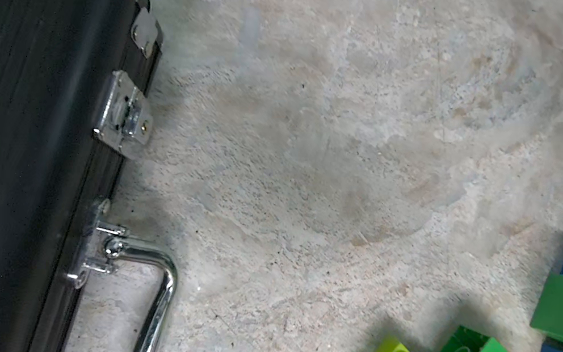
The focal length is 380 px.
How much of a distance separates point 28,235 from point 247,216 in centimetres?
9.1

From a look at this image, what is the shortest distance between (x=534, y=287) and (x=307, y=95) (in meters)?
0.16

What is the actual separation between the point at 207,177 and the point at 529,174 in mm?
183

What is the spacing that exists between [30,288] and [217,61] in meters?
0.13

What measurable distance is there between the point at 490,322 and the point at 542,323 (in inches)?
1.07

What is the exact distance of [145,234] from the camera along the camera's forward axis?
7.79 inches

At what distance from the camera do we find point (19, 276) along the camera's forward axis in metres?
0.14

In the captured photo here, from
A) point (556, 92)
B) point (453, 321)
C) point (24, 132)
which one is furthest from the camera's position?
point (556, 92)

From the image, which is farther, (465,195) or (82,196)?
(465,195)

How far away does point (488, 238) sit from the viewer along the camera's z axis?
20.2cm

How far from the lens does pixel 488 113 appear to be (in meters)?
0.21

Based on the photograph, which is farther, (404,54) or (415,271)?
(404,54)

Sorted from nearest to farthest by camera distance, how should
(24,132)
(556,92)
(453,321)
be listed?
1. (24,132)
2. (453,321)
3. (556,92)

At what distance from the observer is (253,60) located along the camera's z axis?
8.47 inches

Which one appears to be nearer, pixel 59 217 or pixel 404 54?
pixel 59 217

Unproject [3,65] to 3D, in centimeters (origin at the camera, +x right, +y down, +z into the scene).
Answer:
(-9.2, -3.4, 14.4)

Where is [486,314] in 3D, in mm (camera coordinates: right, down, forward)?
(114, 72, 195)

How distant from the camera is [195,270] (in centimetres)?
19.5

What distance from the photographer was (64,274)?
0.519 feet

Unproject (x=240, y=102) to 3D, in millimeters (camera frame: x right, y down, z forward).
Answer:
(-20, -35, 211)

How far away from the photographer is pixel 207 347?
0.621ft

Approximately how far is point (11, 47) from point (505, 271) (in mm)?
241

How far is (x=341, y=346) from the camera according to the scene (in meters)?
0.19
